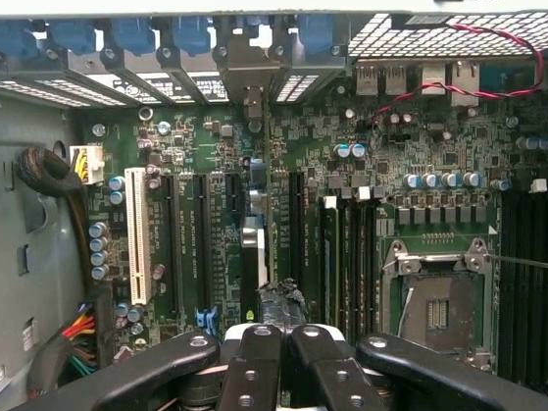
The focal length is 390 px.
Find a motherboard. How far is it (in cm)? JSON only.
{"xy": [219, 203], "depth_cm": 25.4}
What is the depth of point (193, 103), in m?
0.243
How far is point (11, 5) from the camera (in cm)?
9.8
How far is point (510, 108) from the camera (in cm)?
25.4
